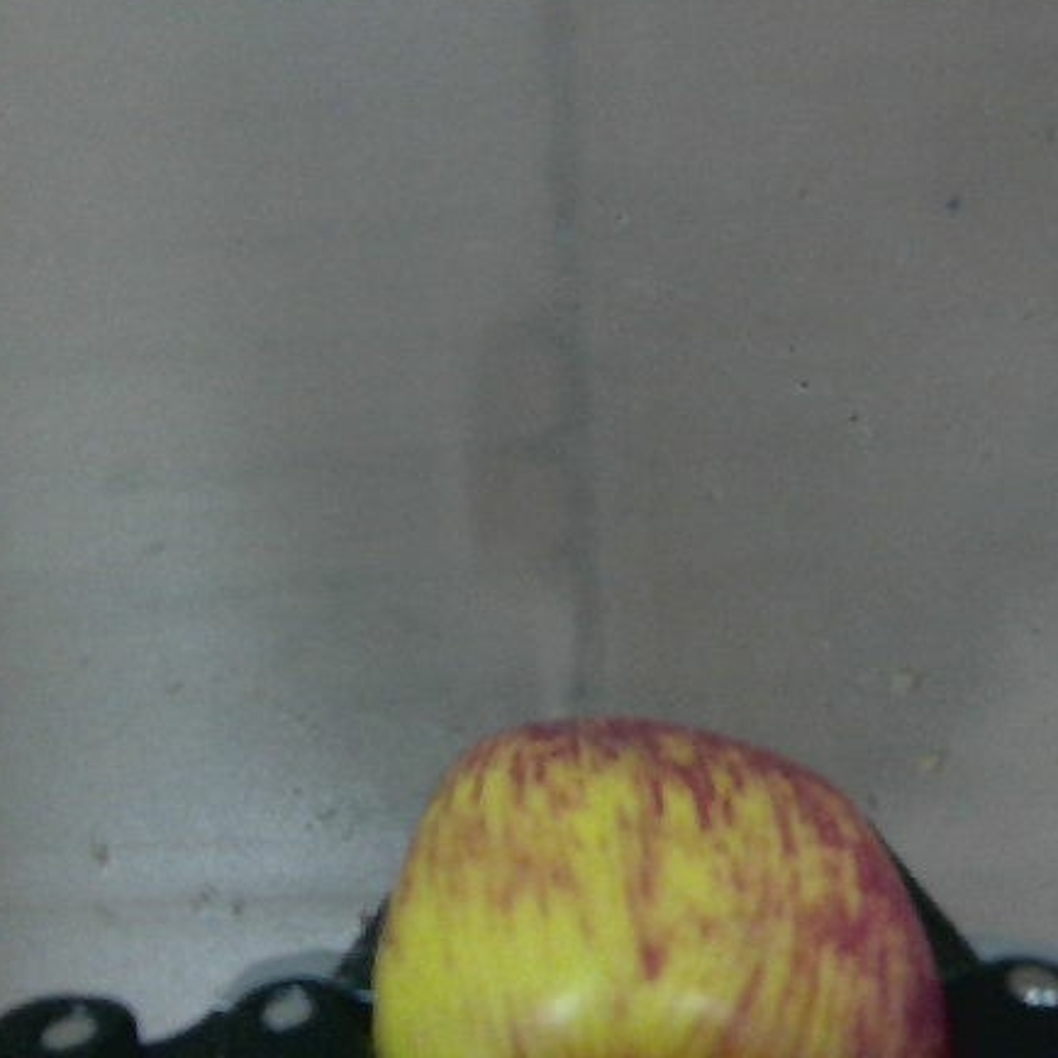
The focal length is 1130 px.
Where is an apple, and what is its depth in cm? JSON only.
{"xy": [622, 888], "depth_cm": 11.1}
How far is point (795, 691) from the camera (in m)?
0.179
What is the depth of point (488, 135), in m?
0.176
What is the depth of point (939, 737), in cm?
17.8
